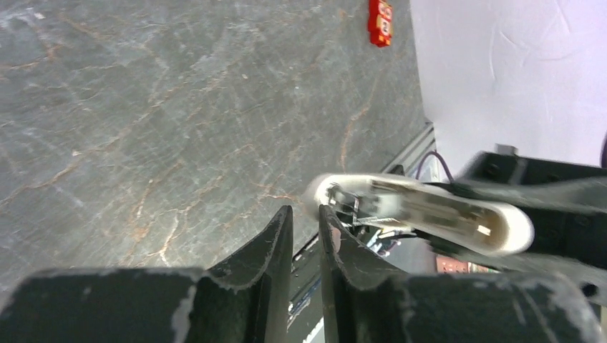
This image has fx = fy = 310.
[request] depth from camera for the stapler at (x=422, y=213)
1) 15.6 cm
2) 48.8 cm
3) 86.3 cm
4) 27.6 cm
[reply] 1
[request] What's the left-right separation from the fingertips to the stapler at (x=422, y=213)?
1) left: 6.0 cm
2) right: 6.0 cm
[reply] 2
